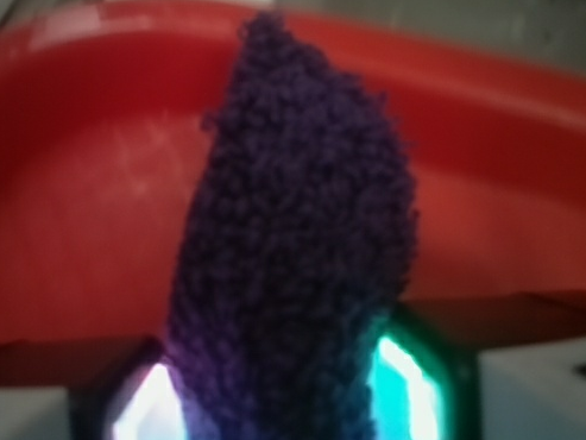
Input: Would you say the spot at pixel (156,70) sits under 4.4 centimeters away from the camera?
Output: no
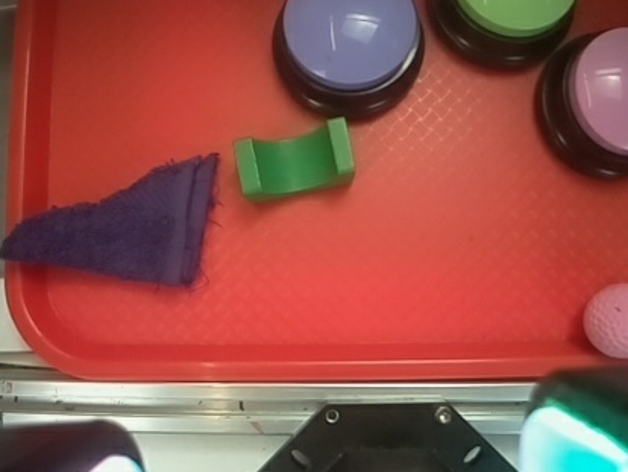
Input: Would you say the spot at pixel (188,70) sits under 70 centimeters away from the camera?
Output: yes
